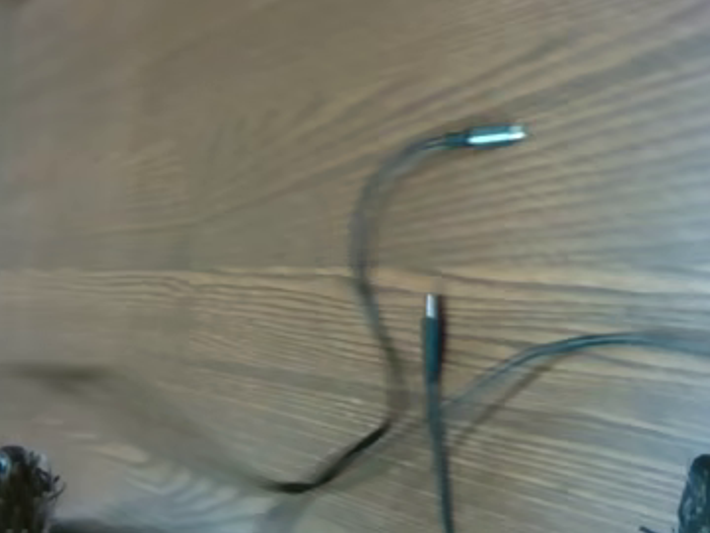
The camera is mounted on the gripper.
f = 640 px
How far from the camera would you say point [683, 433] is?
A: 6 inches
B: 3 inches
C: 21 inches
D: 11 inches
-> D
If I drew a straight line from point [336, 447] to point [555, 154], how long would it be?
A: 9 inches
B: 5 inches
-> A
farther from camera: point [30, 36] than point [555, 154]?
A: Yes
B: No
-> A
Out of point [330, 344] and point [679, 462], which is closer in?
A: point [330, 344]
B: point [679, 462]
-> B
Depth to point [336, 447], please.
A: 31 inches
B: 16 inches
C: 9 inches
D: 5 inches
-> B
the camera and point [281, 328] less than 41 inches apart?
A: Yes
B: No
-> A
